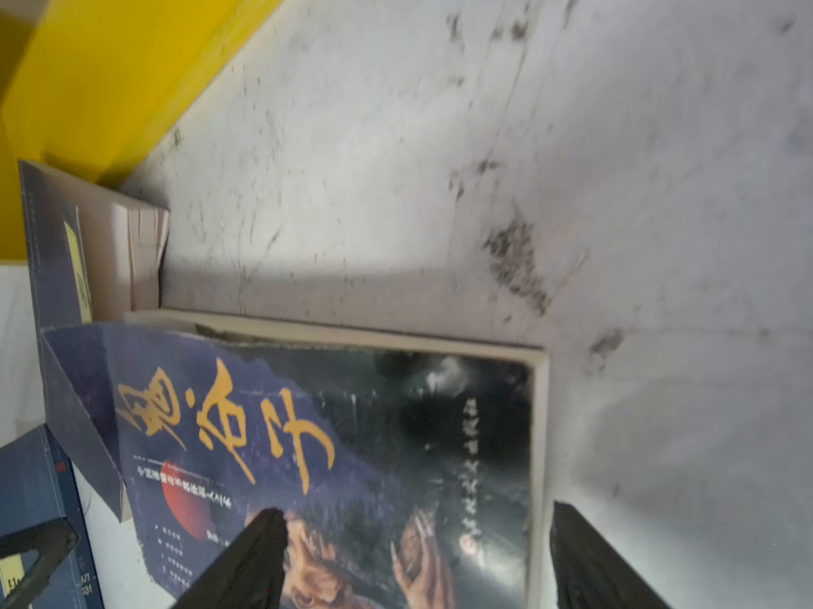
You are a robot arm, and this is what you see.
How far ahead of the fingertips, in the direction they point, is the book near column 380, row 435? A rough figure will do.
About 2 cm.
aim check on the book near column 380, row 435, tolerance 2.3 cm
Yep.
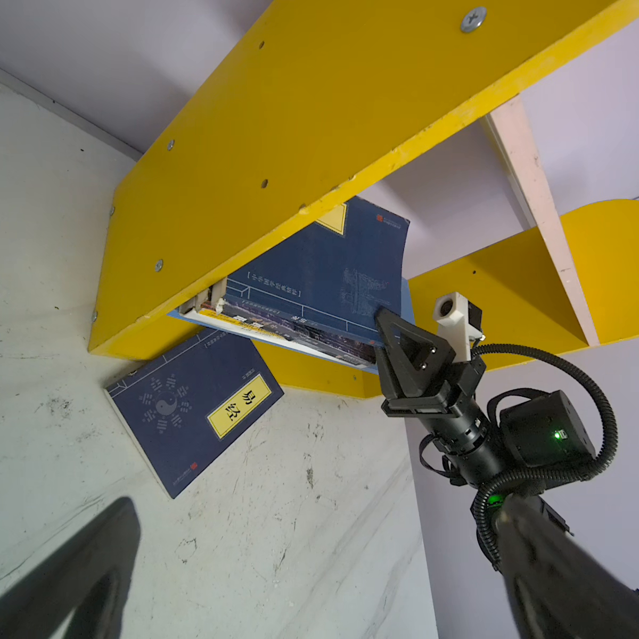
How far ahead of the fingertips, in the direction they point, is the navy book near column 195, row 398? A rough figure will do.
About 28 cm.
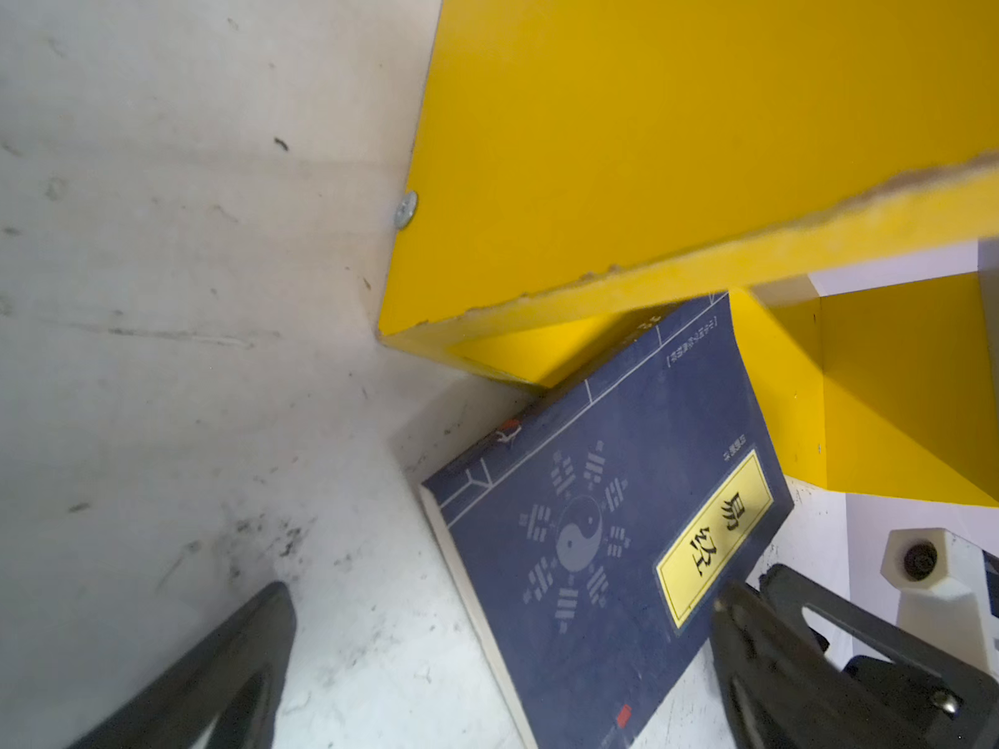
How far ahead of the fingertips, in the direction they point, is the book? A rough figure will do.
About 6 cm.
